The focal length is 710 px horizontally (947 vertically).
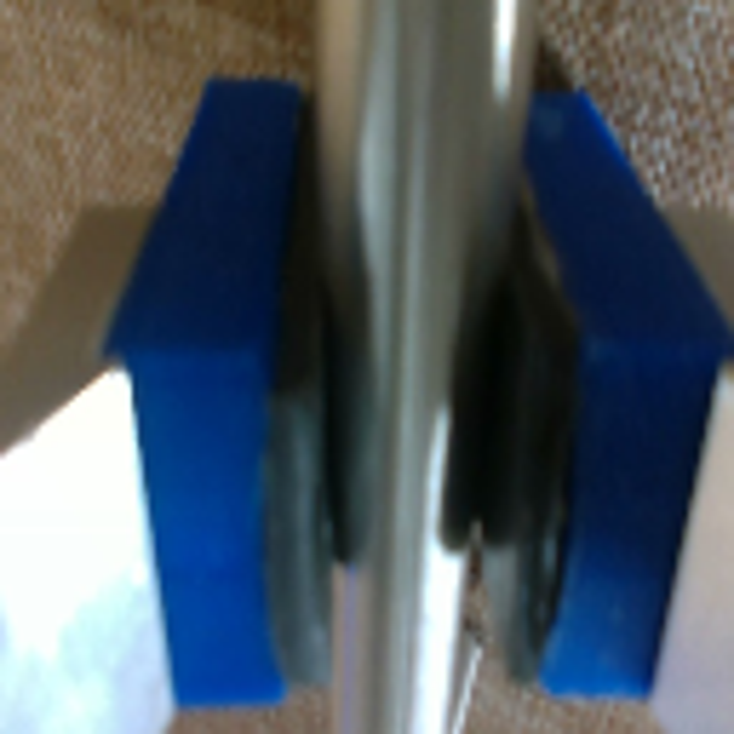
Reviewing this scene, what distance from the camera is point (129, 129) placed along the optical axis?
1.155ft

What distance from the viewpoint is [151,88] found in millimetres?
337

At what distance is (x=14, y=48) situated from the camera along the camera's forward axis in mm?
355

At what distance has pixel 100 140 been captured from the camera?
14.22 inches

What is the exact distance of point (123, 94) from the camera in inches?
13.56
